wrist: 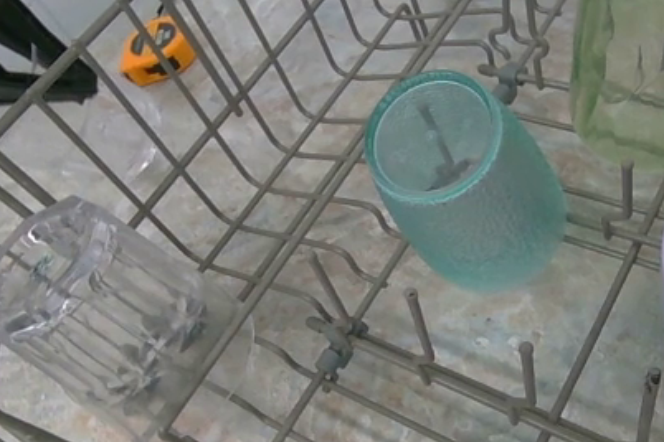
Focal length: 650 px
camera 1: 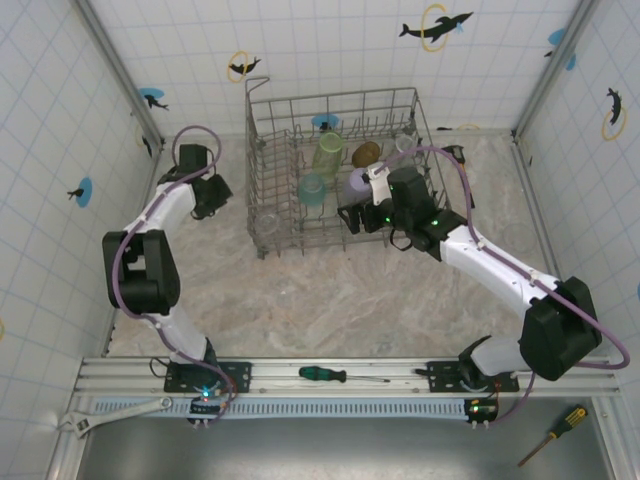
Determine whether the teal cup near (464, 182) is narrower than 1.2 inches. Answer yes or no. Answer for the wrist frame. no
